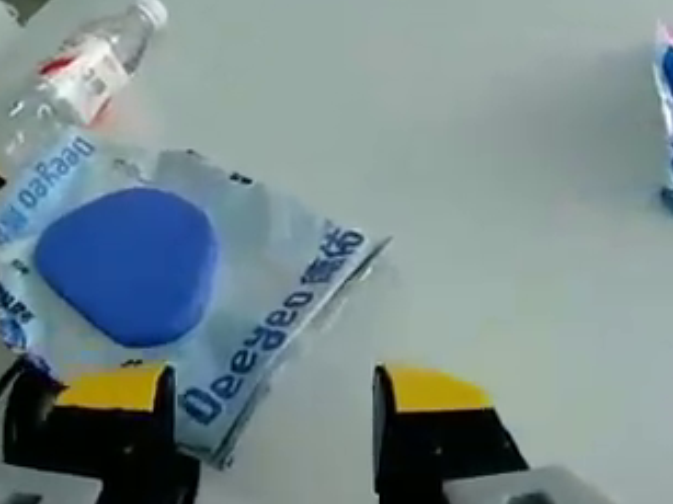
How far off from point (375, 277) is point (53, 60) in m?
0.262

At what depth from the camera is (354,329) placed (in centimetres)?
17.3

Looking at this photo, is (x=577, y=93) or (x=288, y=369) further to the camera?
(x=577, y=93)

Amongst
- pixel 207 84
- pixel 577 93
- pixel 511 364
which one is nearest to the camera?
pixel 511 364

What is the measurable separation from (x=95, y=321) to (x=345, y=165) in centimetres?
13.0

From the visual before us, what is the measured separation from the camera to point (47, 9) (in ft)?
1.655

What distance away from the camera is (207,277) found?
0.174 meters

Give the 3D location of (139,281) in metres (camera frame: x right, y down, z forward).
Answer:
(-0.078, 0.014, 0.175)

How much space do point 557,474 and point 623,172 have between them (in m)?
0.151

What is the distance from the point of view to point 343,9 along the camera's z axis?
0.280 meters

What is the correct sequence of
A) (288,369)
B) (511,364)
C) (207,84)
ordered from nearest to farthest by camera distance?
(511,364) → (288,369) → (207,84)

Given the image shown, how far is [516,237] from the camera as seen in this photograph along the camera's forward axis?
173 mm

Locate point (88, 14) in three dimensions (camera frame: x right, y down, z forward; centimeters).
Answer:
(-28.4, -26.9, 42.7)

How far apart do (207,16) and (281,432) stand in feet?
1.045

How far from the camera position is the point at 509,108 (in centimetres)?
20.3

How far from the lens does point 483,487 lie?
0.066m

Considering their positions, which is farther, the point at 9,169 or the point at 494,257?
the point at 9,169

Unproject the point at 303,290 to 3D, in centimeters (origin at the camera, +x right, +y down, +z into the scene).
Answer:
(-1.1, 1.3, 15.8)

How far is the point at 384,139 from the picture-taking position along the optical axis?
21.5 cm

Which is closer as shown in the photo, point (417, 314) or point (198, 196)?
point (417, 314)

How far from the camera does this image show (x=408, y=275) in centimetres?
17.8

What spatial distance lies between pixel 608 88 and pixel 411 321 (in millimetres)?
149

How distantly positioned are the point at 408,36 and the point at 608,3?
0.438 feet
